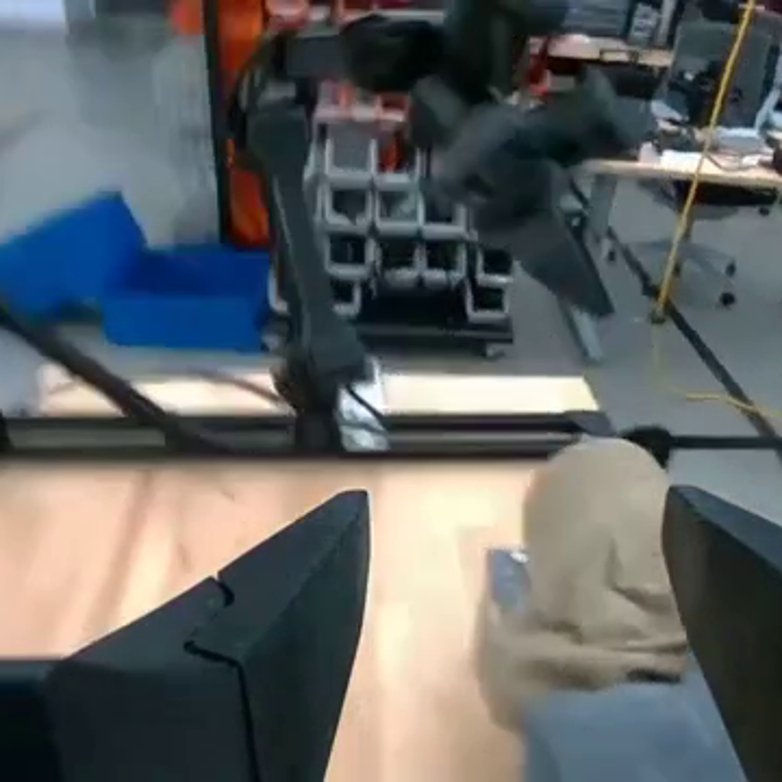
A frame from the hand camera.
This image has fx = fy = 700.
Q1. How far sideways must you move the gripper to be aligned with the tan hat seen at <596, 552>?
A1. 3.4 inches to the right.

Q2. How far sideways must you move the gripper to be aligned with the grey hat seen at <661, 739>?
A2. 3.7 inches to the right.

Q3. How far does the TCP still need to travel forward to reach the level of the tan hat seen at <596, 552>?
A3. 11.9 inches.

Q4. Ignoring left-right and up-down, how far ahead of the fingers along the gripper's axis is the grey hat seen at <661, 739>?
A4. 6.5 inches.

